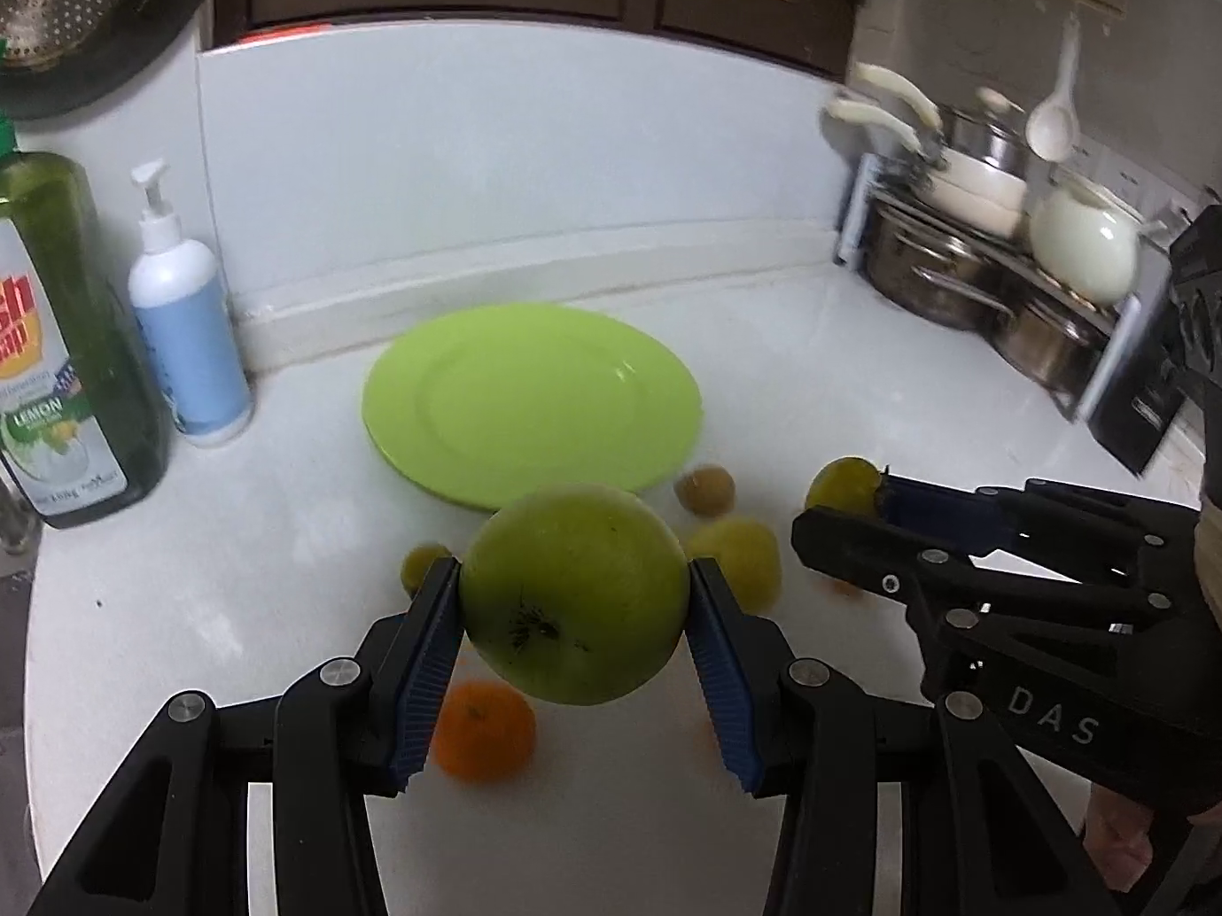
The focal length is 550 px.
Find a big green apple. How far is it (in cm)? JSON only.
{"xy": [576, 596], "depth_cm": 9.5}
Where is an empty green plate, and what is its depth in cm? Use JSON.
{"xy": [532, 400], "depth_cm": 36.9}
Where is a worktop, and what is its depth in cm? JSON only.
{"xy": [225, 608], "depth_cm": 22.7}
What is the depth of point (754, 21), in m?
0.48
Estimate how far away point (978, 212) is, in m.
0.48
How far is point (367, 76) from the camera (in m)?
0.30
